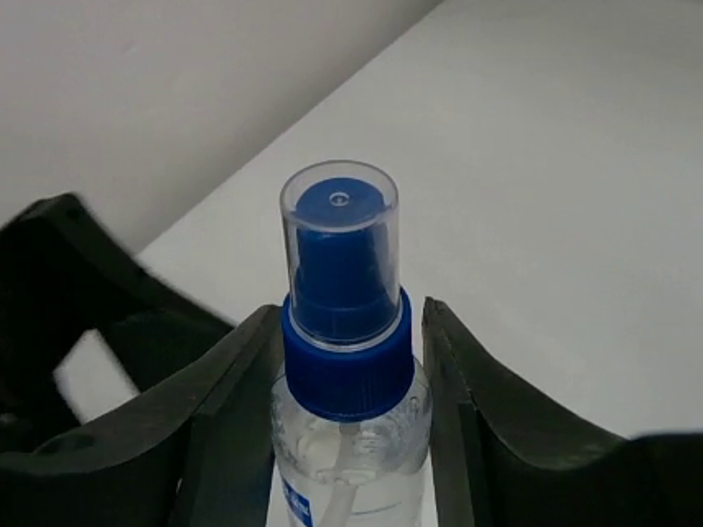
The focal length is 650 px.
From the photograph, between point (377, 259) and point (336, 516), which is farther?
point (336, 516)

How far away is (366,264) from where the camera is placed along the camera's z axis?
0.108 m

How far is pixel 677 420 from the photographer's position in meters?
0.370

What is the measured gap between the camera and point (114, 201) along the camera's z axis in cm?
73.7

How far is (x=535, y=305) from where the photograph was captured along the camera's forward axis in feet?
1.510

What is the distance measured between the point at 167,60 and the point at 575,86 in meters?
0.421

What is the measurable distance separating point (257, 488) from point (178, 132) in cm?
67.5

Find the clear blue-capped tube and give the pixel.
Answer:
(343,402)

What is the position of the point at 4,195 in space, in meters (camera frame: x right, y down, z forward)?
(-0.358, -0.071, 0.678)

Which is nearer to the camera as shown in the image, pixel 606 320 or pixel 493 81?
pixel 606 320

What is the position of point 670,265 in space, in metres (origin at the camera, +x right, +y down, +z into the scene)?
(0.215, 0.002, 0.428)

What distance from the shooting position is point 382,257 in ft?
0.365

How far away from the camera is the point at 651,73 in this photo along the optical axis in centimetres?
54.3

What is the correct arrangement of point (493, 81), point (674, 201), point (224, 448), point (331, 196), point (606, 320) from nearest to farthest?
point (224, 448)
point (331, 196)
point (606, 320)
point (674, 201)
point (493, 81)

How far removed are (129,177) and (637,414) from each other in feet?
1.891

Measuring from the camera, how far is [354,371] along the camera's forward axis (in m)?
0.116

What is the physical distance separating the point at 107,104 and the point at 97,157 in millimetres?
59

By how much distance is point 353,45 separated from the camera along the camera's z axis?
788 mm
